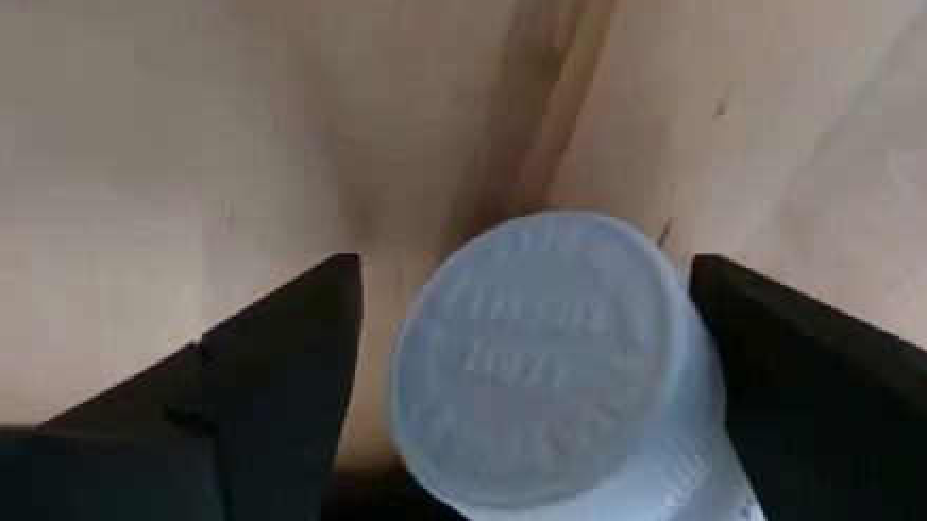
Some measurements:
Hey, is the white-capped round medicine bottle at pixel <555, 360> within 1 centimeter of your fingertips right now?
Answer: no
